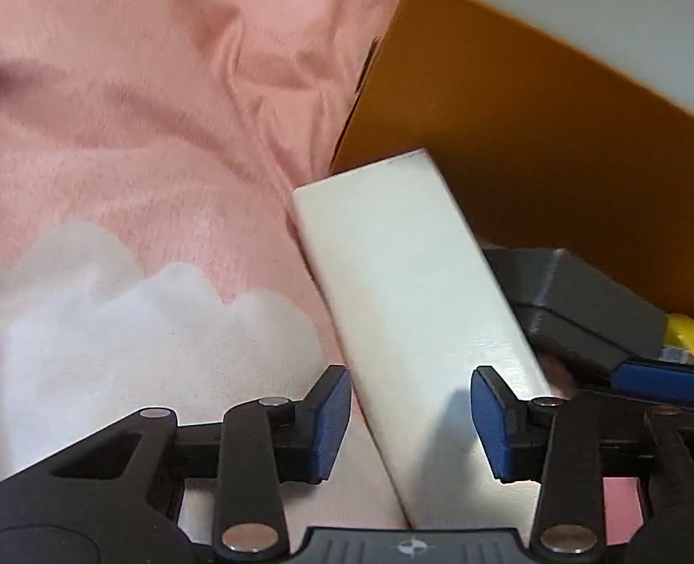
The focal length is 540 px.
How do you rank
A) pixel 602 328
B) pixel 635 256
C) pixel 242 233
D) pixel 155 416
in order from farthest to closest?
1. pixel 635 256
2. pixel 602 328
3. pixel 242 233
4. pixel 155 416

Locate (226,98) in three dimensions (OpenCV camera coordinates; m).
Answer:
(-0.055, -0.080, 0.229)

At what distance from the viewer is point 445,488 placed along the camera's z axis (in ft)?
0.51

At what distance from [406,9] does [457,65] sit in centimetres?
2.8

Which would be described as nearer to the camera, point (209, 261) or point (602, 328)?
point (209, 261)

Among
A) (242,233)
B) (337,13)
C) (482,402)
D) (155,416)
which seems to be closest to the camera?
(155,416)

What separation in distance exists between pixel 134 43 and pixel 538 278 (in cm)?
17.7

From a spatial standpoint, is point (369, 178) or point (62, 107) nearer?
point (62, 107)

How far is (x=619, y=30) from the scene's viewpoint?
348 millimetres

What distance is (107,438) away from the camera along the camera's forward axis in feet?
0.28

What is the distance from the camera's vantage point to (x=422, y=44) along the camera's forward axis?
0.18 m

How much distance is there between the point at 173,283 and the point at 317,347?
0.05 meters

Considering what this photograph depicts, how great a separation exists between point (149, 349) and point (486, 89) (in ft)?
0.48

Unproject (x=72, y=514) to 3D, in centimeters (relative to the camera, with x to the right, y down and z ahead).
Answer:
(-3.7, 3.1, 6.1)

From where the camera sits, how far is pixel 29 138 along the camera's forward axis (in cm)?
14.8

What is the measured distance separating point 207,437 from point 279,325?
0.07m

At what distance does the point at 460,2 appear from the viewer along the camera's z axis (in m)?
0.16

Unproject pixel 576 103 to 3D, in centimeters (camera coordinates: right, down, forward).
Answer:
(8.4, -6.6, 18.0)

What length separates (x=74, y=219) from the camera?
14.3cm

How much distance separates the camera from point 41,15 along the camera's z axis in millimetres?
155

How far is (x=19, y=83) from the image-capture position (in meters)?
0.15

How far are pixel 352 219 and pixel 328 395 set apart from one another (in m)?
0.09

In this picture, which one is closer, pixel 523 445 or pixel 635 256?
pixel 523 445
